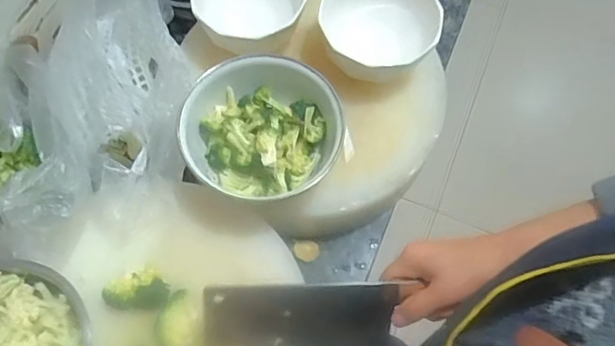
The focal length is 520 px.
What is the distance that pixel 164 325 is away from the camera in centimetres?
56.5

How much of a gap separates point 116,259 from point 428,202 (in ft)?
6.83

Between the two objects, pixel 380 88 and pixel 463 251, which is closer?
pixel 463 251

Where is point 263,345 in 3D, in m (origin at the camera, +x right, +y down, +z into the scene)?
(-0.046, 0.175, 0.529)

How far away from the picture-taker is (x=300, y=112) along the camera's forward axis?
64.5 centimetres

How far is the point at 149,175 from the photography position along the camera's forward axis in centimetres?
62.3

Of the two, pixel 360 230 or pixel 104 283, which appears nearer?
pixel 104 283

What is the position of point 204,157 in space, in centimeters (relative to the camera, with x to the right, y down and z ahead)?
(-13.0, -2.0, 64.8)

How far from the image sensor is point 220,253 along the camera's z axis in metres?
0.62

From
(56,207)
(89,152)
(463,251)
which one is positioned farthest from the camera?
(89,152)

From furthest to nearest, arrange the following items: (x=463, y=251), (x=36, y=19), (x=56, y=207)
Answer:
1. (x=36, y=19)
2. (x=56, y=207)
3. (x=463, y=251)

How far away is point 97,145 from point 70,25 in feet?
0.49

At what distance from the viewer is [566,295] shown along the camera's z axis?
29.1 cm

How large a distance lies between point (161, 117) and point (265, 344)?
11.28 inches

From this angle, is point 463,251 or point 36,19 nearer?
point 463,251

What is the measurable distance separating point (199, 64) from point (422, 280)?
0.43 meters

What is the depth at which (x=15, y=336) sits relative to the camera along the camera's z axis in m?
0.50

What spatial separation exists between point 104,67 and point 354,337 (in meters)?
0.42

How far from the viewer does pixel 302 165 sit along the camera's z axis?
0.63 metres

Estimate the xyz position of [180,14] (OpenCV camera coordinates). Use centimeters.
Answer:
(-20.3, -25.3, 82.1)

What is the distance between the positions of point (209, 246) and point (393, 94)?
1.041ft

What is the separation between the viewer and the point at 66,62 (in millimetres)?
609

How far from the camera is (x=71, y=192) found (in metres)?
0.58
